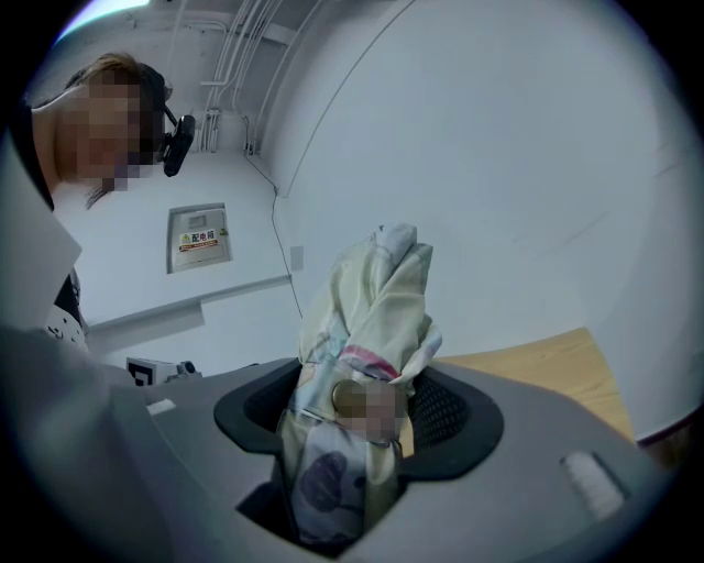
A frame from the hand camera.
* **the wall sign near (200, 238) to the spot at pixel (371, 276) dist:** 56.4 in
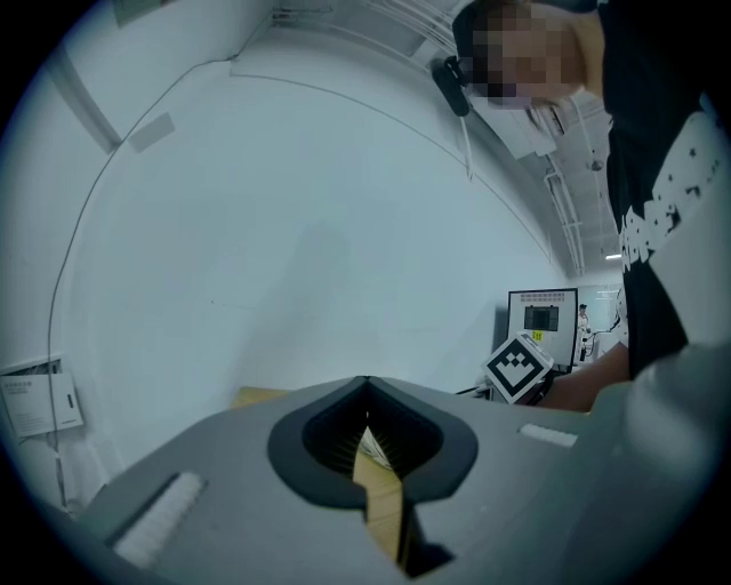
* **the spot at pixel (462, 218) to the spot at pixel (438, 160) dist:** 15.5 in
